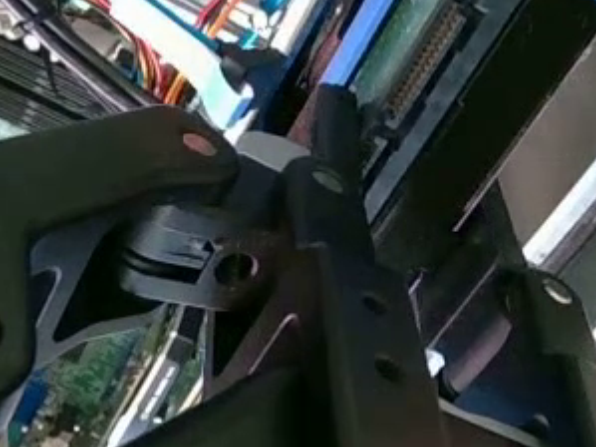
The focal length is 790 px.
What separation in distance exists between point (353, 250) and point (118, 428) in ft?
0.95

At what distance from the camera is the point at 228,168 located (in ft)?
0.37

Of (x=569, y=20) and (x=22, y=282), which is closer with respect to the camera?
(x=22, y=282)

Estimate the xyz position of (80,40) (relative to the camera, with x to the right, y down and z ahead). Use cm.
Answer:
(-7.5, -6.3, 27.5)

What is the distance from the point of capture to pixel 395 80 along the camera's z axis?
13.9 cm

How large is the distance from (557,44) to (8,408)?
96 millimetres

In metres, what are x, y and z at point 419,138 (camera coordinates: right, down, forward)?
(0.021, -0.015, 0.136)

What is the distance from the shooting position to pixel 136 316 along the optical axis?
0.11 meters

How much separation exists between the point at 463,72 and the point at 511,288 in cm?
3.6

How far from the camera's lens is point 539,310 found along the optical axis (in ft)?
0.38

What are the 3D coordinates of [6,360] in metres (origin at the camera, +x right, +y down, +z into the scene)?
(-0.025, 0.012, 0.068)

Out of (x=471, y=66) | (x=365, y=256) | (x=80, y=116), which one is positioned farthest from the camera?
(x=80, y=116)

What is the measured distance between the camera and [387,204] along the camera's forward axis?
5.50 inches

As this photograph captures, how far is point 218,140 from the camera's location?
0.12 m

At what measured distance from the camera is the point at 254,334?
10.8cm

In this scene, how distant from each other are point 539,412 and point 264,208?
48mm

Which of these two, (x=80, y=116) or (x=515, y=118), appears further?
(x=80, y=116)

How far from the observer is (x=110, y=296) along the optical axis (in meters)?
0.11

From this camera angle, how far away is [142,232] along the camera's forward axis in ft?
0.35

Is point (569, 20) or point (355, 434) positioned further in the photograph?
point (569, 20)

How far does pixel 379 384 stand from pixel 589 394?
0.03 m

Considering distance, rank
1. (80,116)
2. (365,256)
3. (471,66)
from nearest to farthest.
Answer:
(365,256) → (471,66) → (80,116)

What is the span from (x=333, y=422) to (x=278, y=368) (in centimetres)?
1.5
